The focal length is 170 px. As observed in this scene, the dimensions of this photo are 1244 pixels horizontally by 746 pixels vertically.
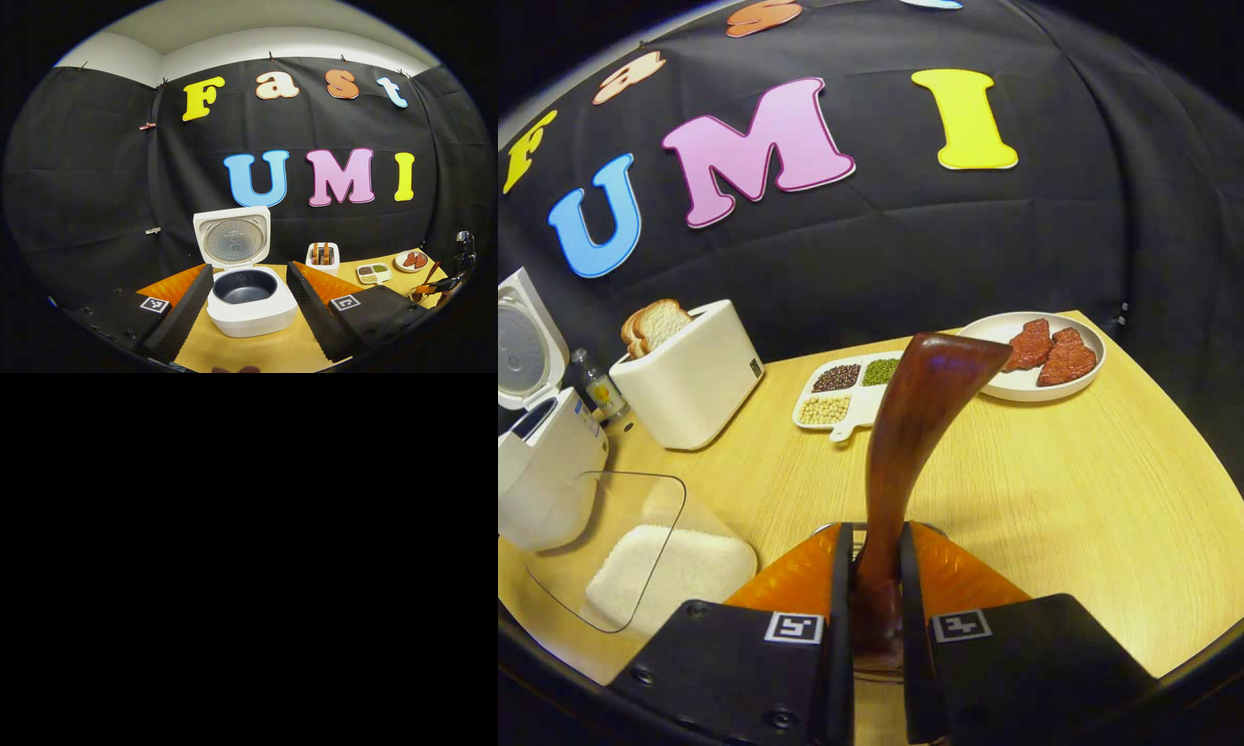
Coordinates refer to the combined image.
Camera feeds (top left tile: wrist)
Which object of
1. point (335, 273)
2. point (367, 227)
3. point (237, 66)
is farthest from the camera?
point (237, 66)

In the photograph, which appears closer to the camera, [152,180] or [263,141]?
[263,141]

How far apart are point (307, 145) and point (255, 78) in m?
0.533

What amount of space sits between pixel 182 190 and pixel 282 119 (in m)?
0.688

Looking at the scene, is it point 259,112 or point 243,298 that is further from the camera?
point 259,112

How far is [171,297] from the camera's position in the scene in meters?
0.077

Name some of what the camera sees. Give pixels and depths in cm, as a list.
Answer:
- white rice cooker (252, 310): 28.7 cm

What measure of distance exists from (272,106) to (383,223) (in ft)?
3.010

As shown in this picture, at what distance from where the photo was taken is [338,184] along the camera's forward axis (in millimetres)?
712

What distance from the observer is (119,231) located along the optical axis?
2.155ft

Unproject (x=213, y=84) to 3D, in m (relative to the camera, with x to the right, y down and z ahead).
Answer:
(-0.209, -0.696, 0.811)

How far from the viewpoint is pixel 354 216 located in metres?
0.695

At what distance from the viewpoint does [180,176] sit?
0.891 m

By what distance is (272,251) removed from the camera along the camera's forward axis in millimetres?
826

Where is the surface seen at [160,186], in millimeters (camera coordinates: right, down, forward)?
(-539, -4, 913)

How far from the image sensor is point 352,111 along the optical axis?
0.648 metres

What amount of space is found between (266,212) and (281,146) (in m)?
0.427

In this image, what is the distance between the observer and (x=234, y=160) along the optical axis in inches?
32.63
